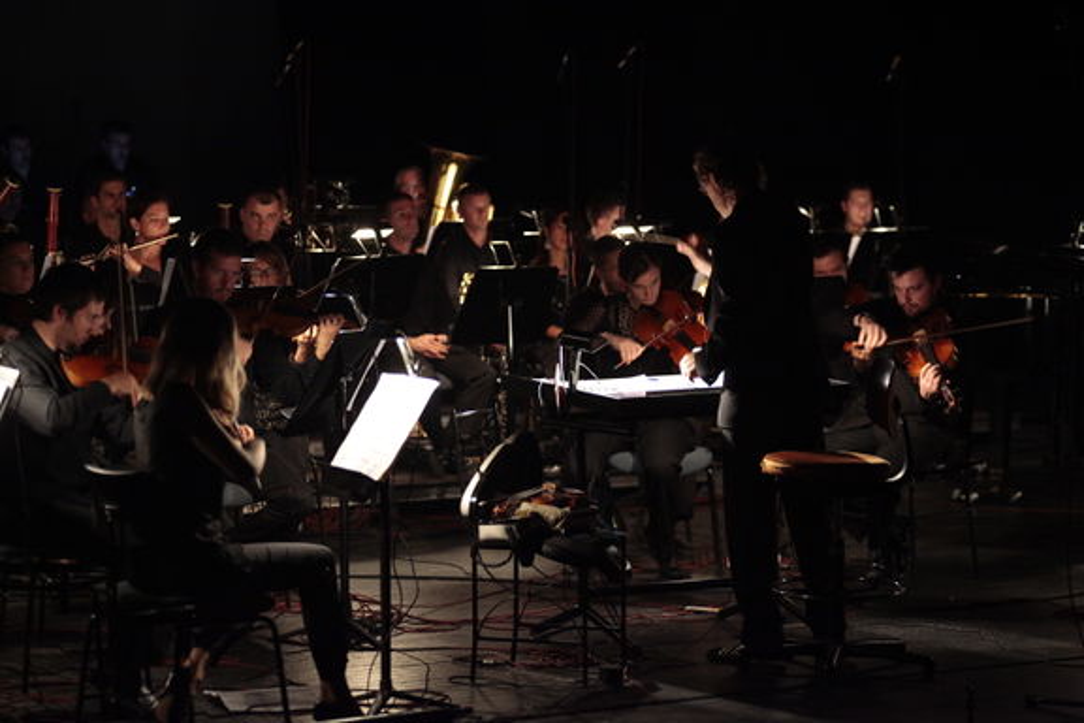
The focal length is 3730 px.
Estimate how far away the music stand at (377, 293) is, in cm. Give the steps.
Opposite edges: (331, 287), (418, 287)
True size ≈ 34.7 cm
Apparent size = 418 − 331 = 87 px
Depth = focal length × true size ÷ apparent size = 3730 × 34.7 ÷ 87 = 1487.7 cm
